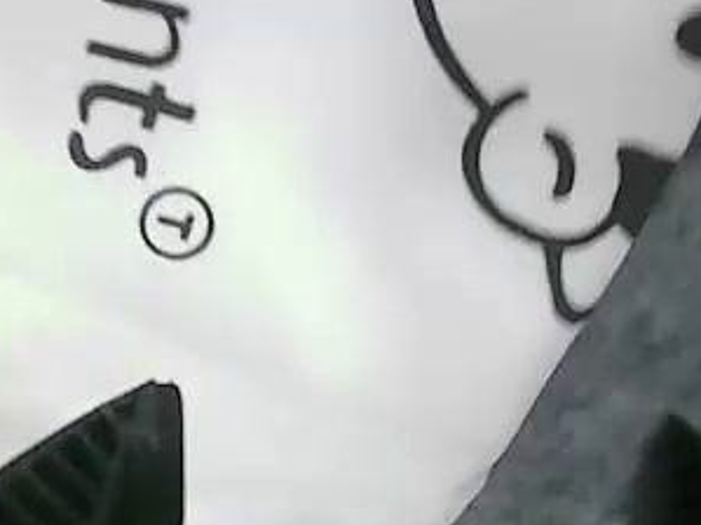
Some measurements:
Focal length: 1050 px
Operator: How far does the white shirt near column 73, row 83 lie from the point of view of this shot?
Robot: approximately 175 millimetres
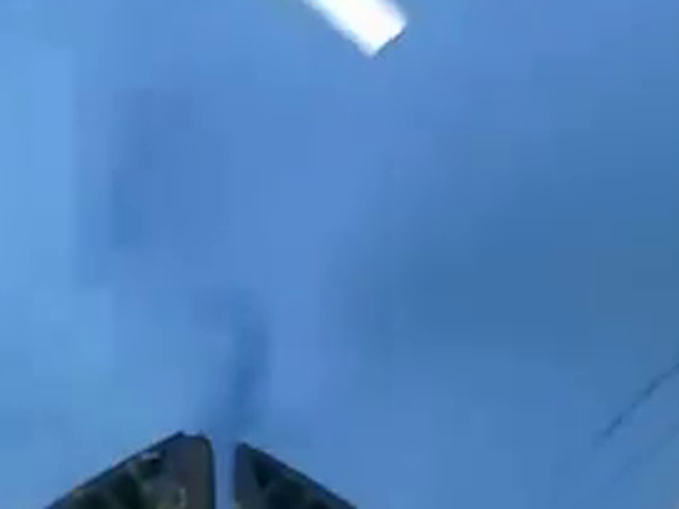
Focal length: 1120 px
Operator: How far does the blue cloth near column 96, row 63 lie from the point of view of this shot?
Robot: approximately 142 millimetres
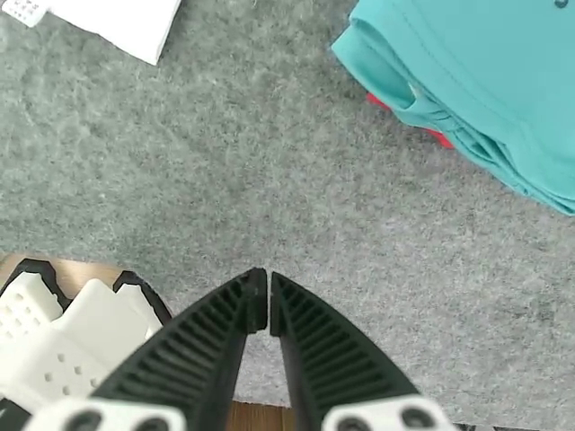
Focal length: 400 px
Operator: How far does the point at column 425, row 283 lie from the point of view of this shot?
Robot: approximately 253 millimetres
